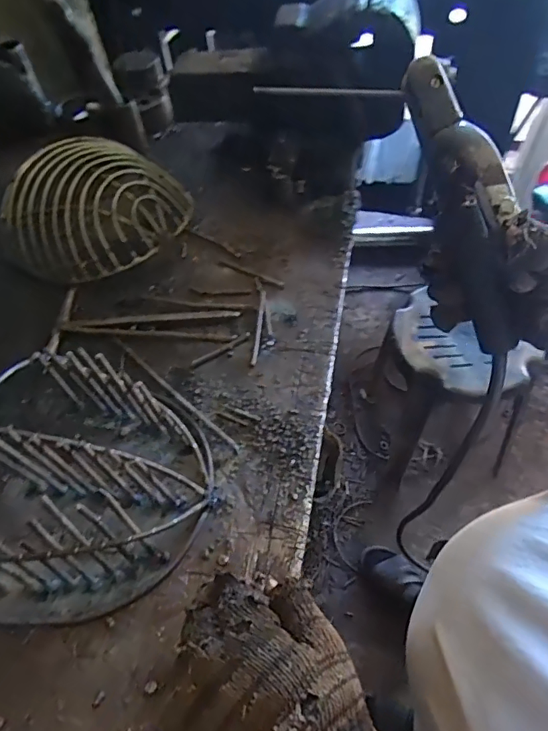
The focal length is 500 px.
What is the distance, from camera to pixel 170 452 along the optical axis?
1.603 ft

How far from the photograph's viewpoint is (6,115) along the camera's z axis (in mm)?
847

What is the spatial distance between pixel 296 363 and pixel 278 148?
31.1 centimetres

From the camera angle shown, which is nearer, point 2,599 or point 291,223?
point 2,599

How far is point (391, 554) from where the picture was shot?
4.056ft

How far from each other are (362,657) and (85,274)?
99.7 centimetres

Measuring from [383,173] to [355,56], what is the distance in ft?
3.025

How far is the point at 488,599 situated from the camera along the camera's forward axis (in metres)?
0.283

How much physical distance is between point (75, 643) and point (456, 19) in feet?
5.090

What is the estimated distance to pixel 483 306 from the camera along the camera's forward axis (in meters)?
0.408

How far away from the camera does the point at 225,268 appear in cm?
63.3

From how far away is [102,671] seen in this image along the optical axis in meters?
0.376

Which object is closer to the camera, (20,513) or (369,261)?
(20,513)

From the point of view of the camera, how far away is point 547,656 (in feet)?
0.736

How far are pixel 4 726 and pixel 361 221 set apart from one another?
1812 mm

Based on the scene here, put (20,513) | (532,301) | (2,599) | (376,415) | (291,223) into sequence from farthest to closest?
(376,415)
(291,223)
(20,513)
(2,599)
(532,301)

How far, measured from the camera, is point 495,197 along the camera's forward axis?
351mm

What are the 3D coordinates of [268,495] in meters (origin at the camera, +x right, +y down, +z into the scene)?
(-0.005, 0.117, 0.448)

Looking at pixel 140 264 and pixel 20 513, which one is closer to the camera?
pixel 20 513

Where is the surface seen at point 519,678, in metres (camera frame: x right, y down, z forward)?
(0.115, 0.147, 0.233)

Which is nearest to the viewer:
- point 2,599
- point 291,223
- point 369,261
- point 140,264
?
point 2,599

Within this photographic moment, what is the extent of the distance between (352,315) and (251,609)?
1.437 meters

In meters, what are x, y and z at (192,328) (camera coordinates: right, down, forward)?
(-0.095, -0.043, 0.575)
